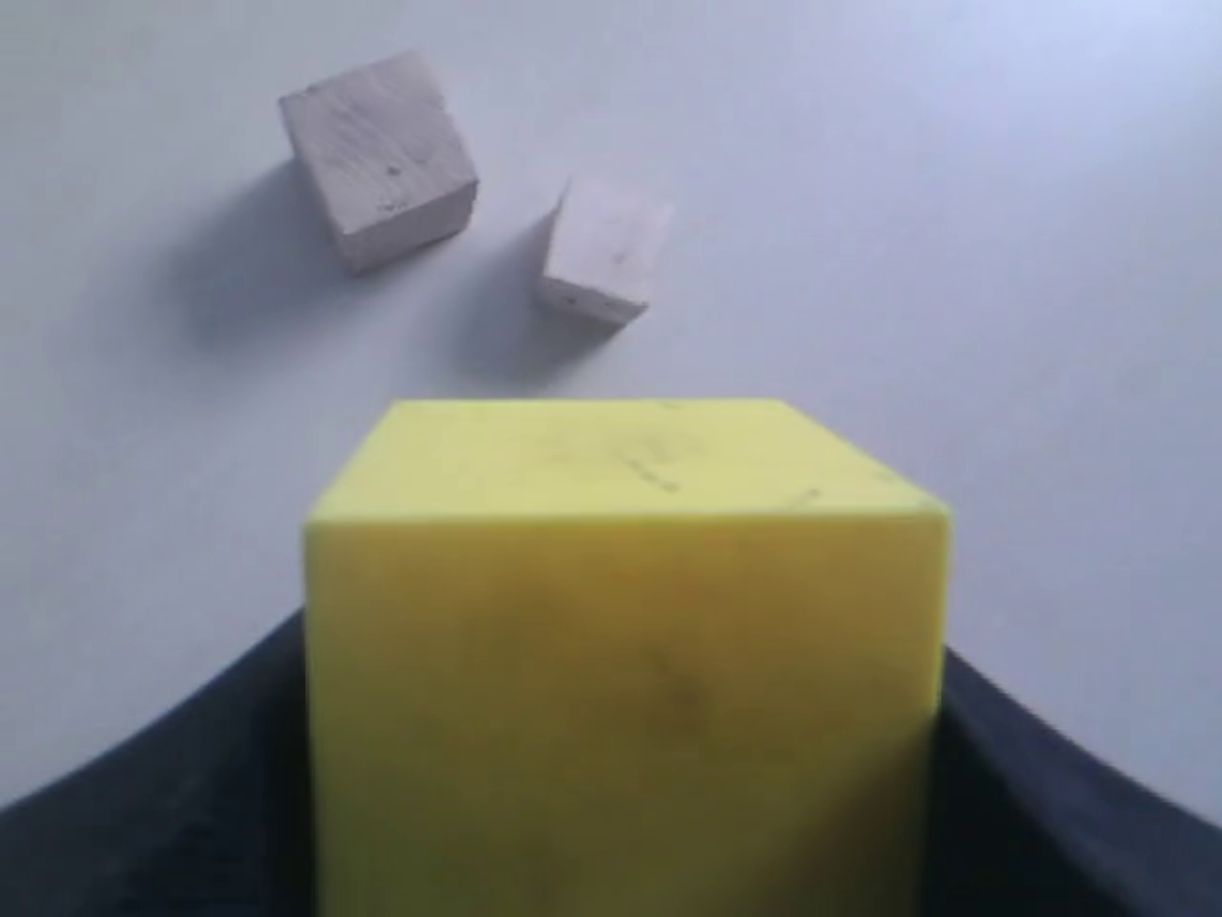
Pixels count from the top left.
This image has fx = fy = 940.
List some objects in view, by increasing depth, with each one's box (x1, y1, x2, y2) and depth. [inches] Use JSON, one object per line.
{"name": "white wooden block", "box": [281, 52, 479, 273], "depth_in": 12.2}
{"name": "white wooden block", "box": [540, 180, 674, 325], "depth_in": 13.2}

